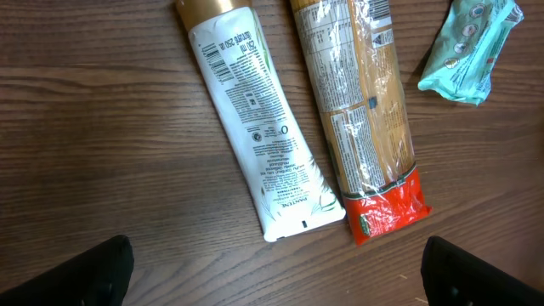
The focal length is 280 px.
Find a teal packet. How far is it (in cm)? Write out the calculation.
Location: (482, 19)
Endpoints: (440, 33), (496, 58)
Apparent span = √((496 − 440)² + (58 − 33)²) = 61 px
Real span ≈ 5.7 cm
Depth = focal length × real span / apparent span = 280 × 5.7 / 61 = 26.2 cm
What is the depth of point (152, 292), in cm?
23.7
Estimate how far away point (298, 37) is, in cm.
23.4
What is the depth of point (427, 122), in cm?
29.9
